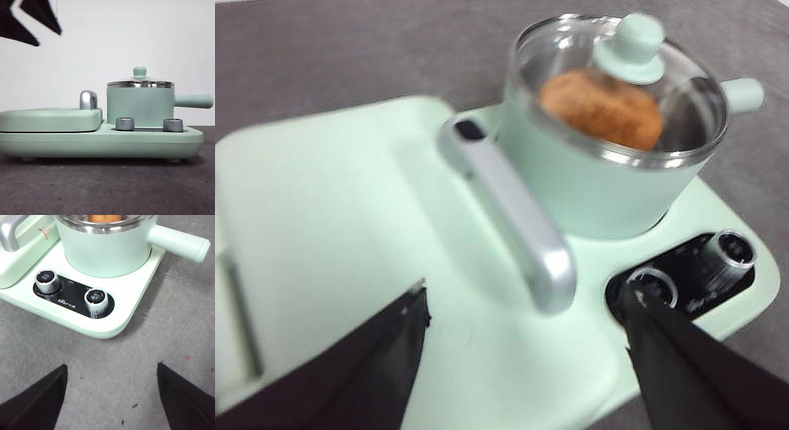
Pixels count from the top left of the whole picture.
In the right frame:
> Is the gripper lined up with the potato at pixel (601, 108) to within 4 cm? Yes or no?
no
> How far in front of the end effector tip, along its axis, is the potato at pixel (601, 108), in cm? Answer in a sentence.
Measured along the approach axis, the fingertips are short of the potato at pixel (601, 108) by 21.0 cm.
